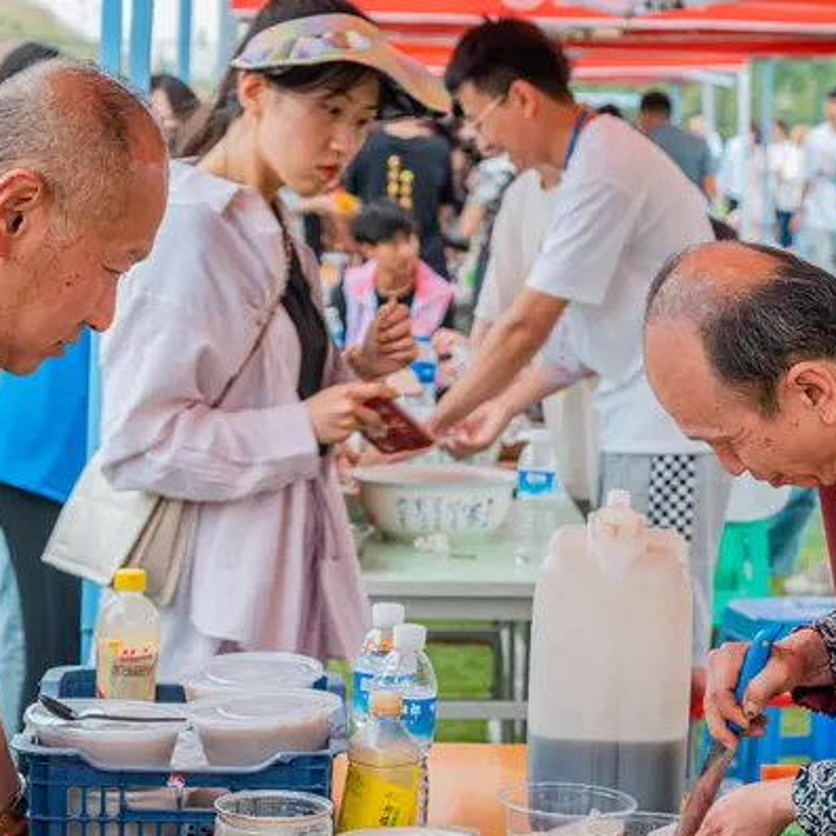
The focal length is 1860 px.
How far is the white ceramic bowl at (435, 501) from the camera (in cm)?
445.3
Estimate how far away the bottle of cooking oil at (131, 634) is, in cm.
250.6
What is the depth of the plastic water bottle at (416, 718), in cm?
229.9
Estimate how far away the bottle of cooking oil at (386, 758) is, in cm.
220.9
